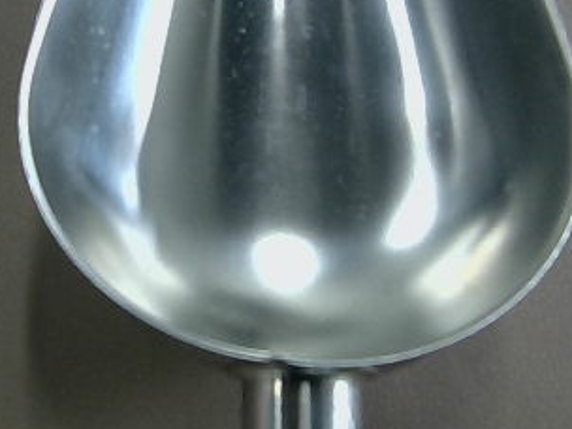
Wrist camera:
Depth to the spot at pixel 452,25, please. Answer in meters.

approx. 0.17 m

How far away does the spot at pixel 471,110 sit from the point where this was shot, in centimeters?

approx. 17 cm

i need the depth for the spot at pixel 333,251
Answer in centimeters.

approx. 16 cm

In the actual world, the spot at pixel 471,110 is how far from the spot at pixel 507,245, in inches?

approx. 1 in

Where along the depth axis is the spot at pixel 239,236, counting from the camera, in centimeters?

approx. 17 cm

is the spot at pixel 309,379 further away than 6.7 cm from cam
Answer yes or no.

yes

